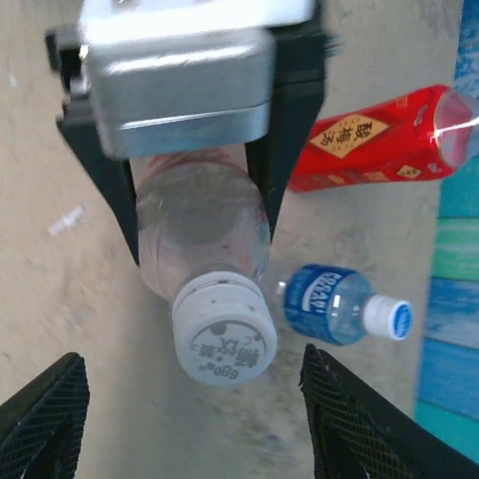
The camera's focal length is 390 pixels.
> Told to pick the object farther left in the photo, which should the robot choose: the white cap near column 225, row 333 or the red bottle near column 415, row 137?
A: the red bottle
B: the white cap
B
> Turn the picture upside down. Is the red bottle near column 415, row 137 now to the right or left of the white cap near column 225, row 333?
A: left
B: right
A
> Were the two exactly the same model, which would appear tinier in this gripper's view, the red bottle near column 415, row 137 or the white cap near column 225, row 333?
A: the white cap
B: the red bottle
B
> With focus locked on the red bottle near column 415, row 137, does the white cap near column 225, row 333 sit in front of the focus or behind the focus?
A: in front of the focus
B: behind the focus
A
